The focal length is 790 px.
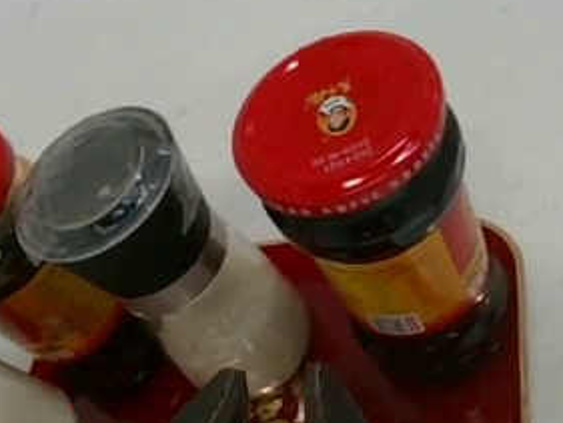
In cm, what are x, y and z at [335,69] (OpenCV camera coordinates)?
(1.7, -4.3, 24.6)

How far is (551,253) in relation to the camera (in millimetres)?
334

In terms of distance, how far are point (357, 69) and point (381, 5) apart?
0.245 m

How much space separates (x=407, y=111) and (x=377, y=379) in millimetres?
144

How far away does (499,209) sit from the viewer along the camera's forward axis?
35.7 centimetres

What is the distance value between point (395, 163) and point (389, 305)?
0.070 meters

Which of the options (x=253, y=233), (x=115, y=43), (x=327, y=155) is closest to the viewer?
(x=327, y=155)

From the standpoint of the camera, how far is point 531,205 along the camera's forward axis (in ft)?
1.155

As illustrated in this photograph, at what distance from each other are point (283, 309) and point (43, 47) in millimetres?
354

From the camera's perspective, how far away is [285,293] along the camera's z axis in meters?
0.335

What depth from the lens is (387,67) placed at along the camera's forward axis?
0.778 feet

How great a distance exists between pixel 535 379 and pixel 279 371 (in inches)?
4.19

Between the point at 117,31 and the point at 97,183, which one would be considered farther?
the point at 117,31

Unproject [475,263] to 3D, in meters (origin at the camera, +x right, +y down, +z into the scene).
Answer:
(0.068, 0.018, 0.275)

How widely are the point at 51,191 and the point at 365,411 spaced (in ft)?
0.505

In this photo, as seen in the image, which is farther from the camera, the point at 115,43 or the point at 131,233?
the point at 115,43

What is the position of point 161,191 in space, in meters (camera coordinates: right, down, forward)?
(-0.038, -0.006, 0.252)

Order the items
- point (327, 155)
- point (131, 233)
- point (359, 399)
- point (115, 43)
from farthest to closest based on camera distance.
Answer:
1. point (115, 43)
2. point (359, 399)
3. point (131, 233)
4. point (327, 155)

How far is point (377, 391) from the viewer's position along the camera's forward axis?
0.325 metres

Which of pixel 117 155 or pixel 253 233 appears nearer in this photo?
pixel 117 155

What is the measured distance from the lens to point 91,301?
0.331m

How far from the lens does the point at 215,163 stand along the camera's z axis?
1.471 ft

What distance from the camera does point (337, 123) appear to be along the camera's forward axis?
0.231 meters
